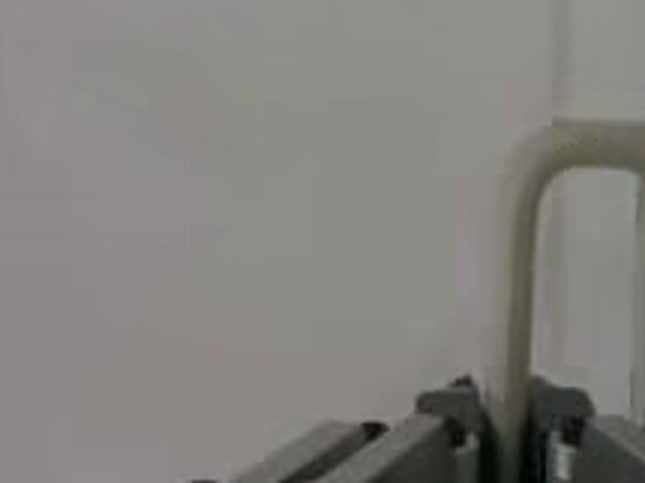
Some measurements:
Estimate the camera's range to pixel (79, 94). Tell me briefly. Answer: Somewhere near 582 mm.
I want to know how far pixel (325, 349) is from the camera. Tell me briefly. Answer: About 600 mm.
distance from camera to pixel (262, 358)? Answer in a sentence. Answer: The depth is 603 mm.
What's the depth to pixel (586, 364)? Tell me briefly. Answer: About 511 mm.
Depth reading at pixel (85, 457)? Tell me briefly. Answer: 620 mm, roughly.
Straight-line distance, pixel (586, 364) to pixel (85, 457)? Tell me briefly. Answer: Estimated: 303 mm.
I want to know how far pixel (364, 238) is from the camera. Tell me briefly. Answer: Roughly 587 mm.
